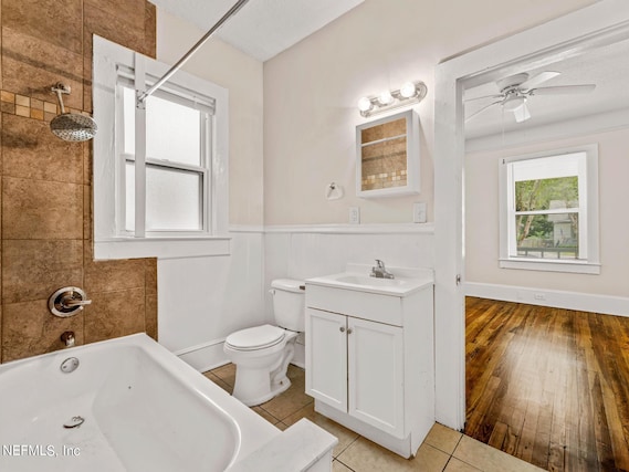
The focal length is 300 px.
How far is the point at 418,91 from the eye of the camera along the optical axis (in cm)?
179

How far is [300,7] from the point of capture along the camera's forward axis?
2122mm

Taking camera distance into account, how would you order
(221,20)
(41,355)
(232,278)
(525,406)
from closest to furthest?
(221,20), (41,355), (525,406), (232,278)

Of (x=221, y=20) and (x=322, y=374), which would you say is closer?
(x=221, y=20)

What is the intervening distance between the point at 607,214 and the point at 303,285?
4148 millimetres

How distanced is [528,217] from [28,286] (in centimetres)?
560

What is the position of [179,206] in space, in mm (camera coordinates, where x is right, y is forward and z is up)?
(-1054, 2332, 233)

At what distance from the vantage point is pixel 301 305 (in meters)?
2.21

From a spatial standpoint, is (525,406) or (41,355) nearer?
(41,355)

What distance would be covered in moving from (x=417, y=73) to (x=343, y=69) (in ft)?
1.97

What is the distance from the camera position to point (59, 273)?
1.68 m

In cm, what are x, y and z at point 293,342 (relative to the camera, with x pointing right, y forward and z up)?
(-16, 224, -79)

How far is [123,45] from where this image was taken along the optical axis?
193cm

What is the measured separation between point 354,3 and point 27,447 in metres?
3.10

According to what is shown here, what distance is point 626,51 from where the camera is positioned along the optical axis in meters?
2.54

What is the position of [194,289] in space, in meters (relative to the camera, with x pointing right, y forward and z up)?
(-0.92, 2.27, -0.40)

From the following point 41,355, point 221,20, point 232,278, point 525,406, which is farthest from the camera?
point 232,278

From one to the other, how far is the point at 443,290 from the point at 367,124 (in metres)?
1.15

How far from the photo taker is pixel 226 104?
2.46 meters

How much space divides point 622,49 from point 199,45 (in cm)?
334

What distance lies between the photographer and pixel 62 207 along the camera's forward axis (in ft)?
5.54

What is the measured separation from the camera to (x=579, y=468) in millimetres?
1410

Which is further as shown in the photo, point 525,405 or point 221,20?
point 525,405
